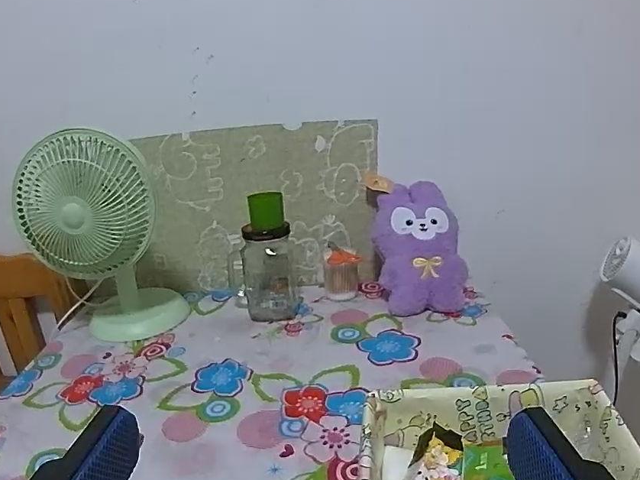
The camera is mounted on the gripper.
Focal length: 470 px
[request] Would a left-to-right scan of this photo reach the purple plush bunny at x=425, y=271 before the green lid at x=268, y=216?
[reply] no
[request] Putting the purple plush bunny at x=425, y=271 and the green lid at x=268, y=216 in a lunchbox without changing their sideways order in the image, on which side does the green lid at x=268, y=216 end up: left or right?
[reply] left
